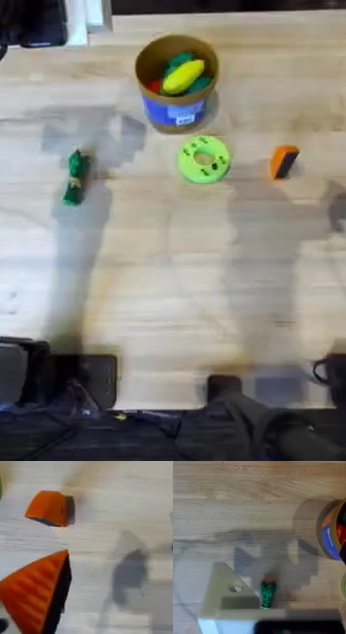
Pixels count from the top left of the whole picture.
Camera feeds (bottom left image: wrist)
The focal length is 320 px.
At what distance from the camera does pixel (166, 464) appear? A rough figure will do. 0.41 meters
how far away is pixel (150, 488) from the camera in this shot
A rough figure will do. 0.41 meters
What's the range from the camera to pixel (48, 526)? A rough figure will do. 0.43 meters
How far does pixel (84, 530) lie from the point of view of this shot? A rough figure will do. 0.42 meters
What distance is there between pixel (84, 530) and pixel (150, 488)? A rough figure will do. 0.10 meters
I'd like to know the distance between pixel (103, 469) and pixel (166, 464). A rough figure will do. 0.08 meters
